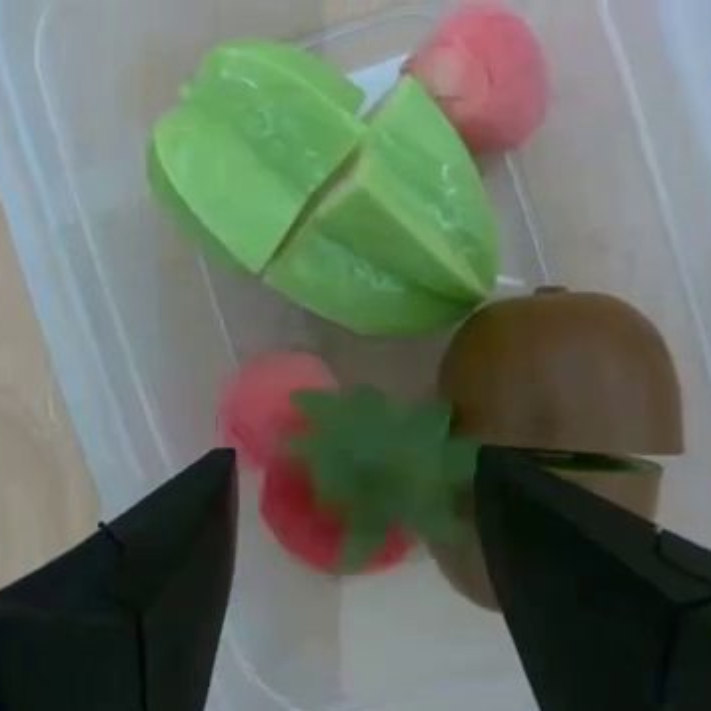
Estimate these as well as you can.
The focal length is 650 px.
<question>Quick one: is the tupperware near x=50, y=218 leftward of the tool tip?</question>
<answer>Yes</answer>
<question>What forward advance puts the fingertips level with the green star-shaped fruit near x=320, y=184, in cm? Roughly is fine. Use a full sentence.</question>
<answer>Ignoring sideways offset, the green star-shaped fruit near x=320, y=184 is ahead of the fingertips along the gripper's pointing direction by 3 cm.</answer>
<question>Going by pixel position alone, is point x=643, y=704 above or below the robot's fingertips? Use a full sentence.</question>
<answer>Point x=643, y=704 appears below the robot's fingertips in the picture.</answer>
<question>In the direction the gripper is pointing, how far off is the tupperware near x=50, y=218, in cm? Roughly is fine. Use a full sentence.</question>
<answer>The fingertips would draw even with the tupperware near x=50, y=218 after a forward move of 7 cm.</answer>
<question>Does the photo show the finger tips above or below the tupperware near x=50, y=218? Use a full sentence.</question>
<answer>In the photo, the finger tips are below the tupperware near x=50, y=218.</answer>
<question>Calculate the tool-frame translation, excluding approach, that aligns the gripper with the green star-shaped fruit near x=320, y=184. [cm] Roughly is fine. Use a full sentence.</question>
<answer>Centering the claw on the green star-shaped fruit near x=320, y=184 means moving it 1 cm left and 4 cm up.</answer>
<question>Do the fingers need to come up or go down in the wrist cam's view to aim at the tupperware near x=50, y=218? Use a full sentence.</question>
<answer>For pointing at the tupperware near x=50, y=218, the required shift in the wrist image is up.</answer>
